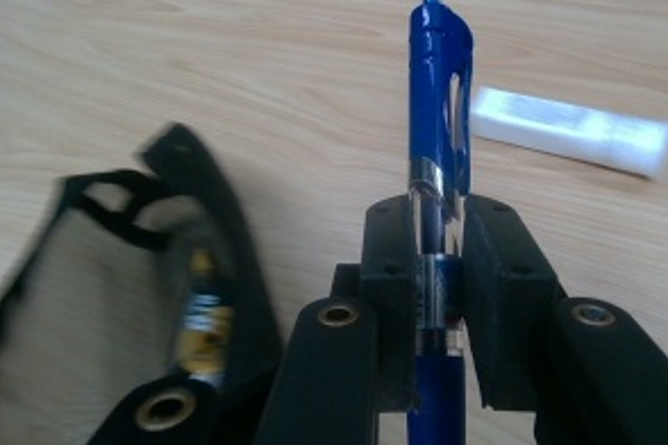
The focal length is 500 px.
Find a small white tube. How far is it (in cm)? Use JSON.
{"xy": [623, 144], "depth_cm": 21.7}
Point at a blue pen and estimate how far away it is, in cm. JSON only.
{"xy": [439, 85], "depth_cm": 10.1}
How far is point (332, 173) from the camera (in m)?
0.269
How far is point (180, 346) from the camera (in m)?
0.227
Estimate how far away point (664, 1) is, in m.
0.288
